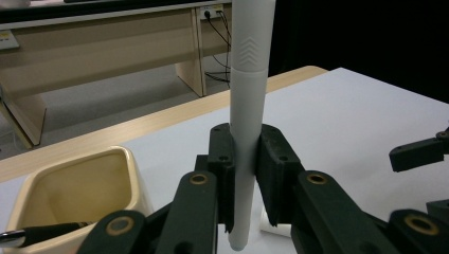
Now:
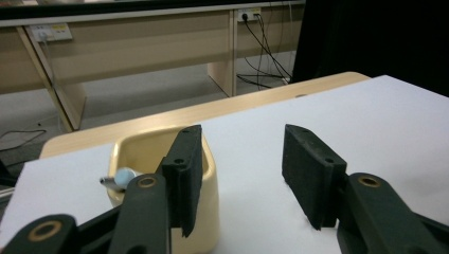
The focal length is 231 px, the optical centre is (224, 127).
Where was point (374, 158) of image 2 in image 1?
[328, 155]
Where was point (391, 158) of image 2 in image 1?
[344, 153]
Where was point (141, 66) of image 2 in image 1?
[102, 71]
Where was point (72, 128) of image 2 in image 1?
[31, 144]
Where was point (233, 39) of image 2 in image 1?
[198, 38]
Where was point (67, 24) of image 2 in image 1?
[11, 32]
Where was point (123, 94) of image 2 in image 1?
[87, 102]
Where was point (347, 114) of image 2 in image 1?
[304, 111]
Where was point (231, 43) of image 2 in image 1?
[196, 42]
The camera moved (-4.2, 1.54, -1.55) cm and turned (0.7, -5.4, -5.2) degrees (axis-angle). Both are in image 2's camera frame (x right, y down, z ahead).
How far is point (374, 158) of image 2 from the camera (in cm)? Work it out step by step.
Same point in image 1: (328, 155)
Lens distortion: small
Without the rotation = (328, 155) rotated by (-0.7, 5.4, 5.2) degrees = (352, 170)
Shift in x = 352 - 374 = -22 px
Pixels from centre = 352 - 224 = 128 px
Depth = (focal length × move right - pixels from centre × move ahead) / shift = (231 × (-4.2) - 128 × (-1.55)) / (-22) = (-970.2 - (-198.4)) / (-22) = -771.8 / (-22) = 35.1 cm
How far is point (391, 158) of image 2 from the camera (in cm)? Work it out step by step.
Same point in image 1: (344, 153)
Lens distortion: small
Without the rotation = (344, 153) rotated by (-0.7, 5.4, 5.2) degrees = (370, 170)
Shift in x = 370 - 391 = -21 px
Pixels from centre = 370 - 224 = 146 px
Depth = (focal length × move right - pixels from centre × move ahead) / shift = (231 × (-4.2) - 146 × (-1.55)) / (-21) = (-970.2 - (-226.3)) / (-21) = -743.9 / (-21) = 35.4 cm
